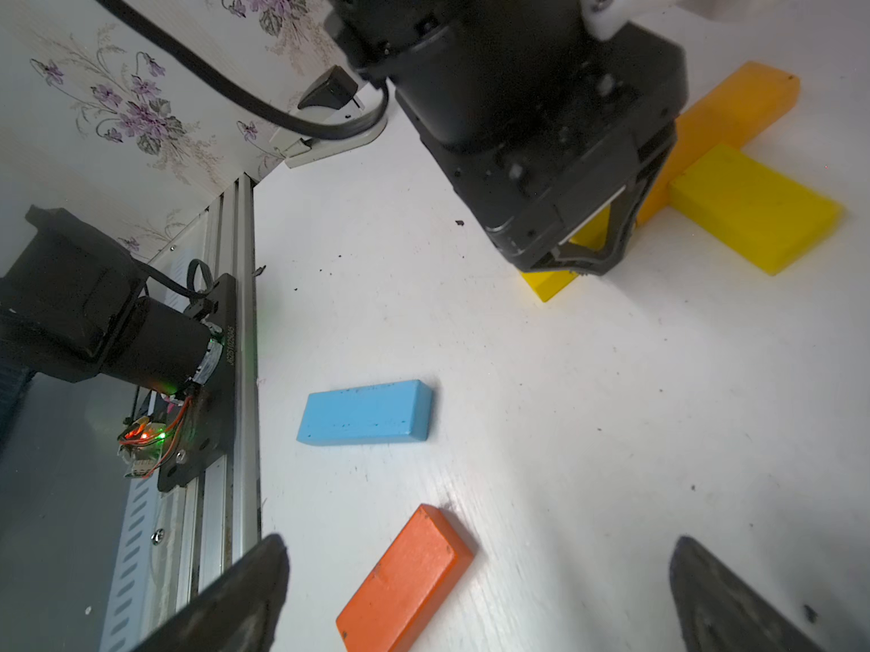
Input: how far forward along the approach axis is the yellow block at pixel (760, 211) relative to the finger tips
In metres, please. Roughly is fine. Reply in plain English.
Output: In the pointing direction, the distance still to close between the jaws and the yellow block at pixel (760, 211) is 0.10 metres.
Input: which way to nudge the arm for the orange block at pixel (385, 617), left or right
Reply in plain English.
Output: In the photo, the orange block at pixel (385, 617) is found to the left of the gripper.
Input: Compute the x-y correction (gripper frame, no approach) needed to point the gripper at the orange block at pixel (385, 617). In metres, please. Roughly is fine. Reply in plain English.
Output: The in-plane displacement from the gripper axis to the orange block at pixel (385, 617) amounts to 0.04 metres left and 0.08 metres down.
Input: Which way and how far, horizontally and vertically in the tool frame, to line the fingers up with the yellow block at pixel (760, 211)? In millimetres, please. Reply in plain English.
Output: In the tool frame, pointing the fingers straight at the yellow block at pixel (760, 211) calls for a shift of 120 millimetres right and 61 millimetres up.
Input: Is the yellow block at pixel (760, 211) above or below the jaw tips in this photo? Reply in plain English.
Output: In the photo, the yellow block at pixel (760, 211) is above the jaw tips.
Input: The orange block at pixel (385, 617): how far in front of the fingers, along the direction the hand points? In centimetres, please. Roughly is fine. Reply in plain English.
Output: The fingertips would draw level with the orange block at pixel (385, 617) after a forward move of 3 centimetres.
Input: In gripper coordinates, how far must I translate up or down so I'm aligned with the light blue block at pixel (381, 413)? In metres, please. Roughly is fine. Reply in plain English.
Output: In the gripper's own frame, the vertical correction needed to align with the light blue block at pixel (381, 413) is 0.04 metres down.
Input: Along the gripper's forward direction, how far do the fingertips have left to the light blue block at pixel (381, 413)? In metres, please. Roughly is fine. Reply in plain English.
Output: Along the gripper's pointing direction, the light blue block at pixel (381, 413) lies ahead of the fingertips by 0.11 metres.
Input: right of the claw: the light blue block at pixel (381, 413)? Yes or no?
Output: no
